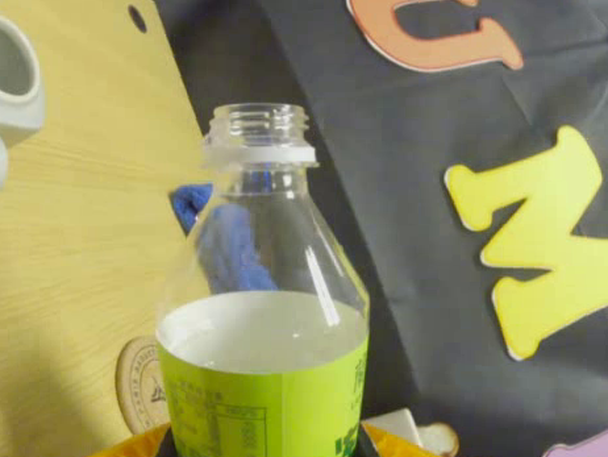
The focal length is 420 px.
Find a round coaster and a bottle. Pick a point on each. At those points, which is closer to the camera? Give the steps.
Round coaster: at (140, 383), depth ≈ 24.5 cm
Bottle: at (262, 315), depth ≈ 9.6 cm
Compare the depths: 9.6 < 24.5
Closer: bottle
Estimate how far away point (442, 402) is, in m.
0.561
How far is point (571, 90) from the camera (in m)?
0.607
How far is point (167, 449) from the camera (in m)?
0.115
